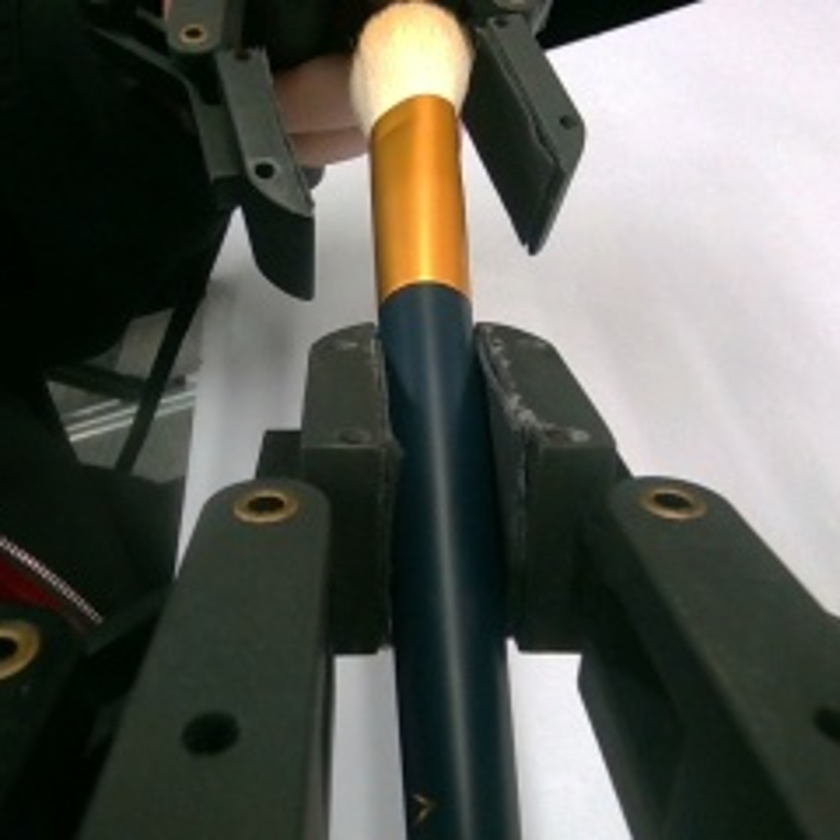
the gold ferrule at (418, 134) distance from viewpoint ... 11 centimeters
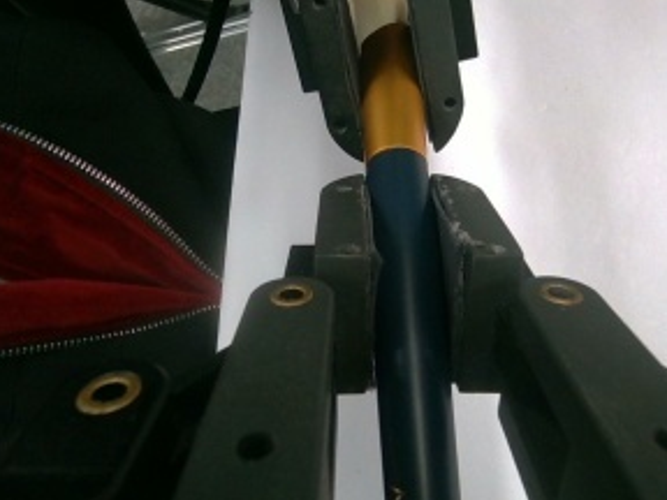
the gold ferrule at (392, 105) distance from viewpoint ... 11 centimeters
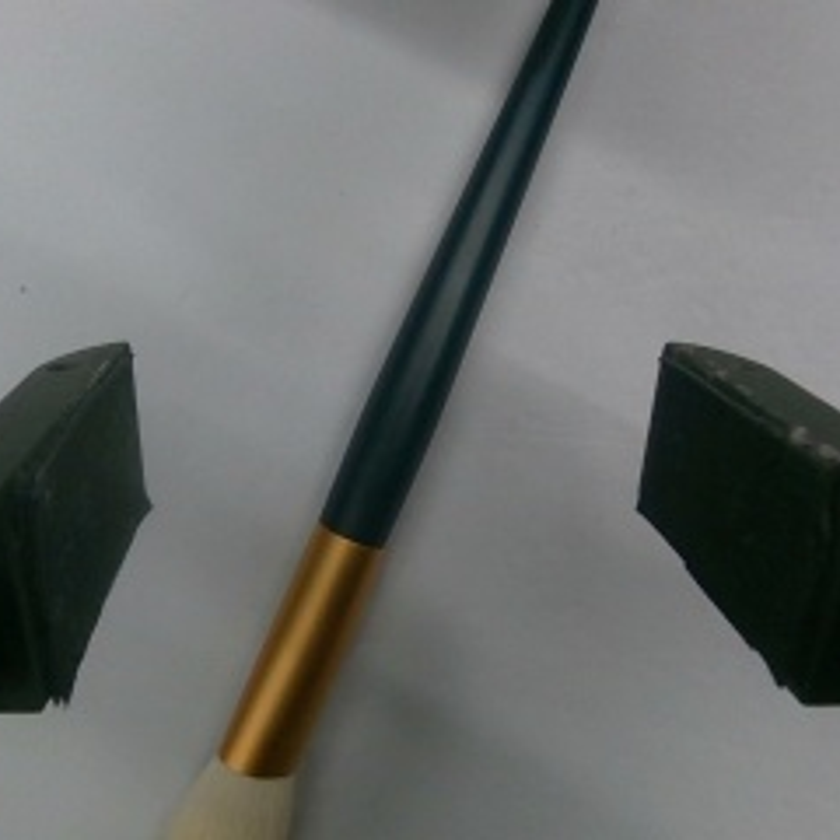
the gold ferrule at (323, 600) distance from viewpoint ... 13 centimeters
